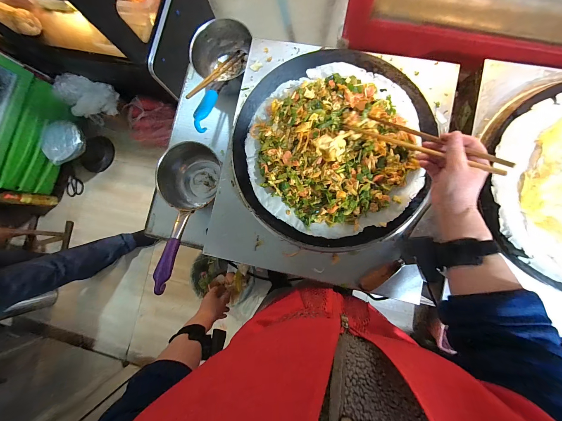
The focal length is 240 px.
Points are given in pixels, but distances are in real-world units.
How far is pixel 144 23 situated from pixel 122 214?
3.308ft

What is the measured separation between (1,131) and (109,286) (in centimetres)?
89.3

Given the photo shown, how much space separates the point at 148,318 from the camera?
1360 mm

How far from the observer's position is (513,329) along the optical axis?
11.13 inches

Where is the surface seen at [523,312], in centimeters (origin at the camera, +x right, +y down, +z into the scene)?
(28.8, 12.2, 29.0)

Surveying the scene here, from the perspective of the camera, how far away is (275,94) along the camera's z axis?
48.9 cm

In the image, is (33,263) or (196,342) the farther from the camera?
(33,263)

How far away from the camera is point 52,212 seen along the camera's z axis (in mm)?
1388

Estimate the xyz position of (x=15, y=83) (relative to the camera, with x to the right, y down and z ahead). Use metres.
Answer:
(-1.248, -0.595, 1.145)

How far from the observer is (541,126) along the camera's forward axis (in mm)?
430

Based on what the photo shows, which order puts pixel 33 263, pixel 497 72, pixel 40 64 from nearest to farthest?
pixel 497 72 → pixel 33 263 → pixel 40 64

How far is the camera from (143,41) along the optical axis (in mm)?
940

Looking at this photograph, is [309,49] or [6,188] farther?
[6,188]

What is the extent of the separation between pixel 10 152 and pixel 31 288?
719mm

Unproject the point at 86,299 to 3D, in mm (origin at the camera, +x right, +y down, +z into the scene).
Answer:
(-1087, 497, 1366)

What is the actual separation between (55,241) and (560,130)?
2039 millimetres

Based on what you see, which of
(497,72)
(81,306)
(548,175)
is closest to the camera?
(548,175)

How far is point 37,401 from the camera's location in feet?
3.757

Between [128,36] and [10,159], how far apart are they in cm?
89.3

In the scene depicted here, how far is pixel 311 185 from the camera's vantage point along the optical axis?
0.462 metres

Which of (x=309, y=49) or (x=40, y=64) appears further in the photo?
(x=40, y=64)

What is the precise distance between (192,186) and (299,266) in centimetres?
36.8

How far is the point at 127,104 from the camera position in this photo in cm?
126.1
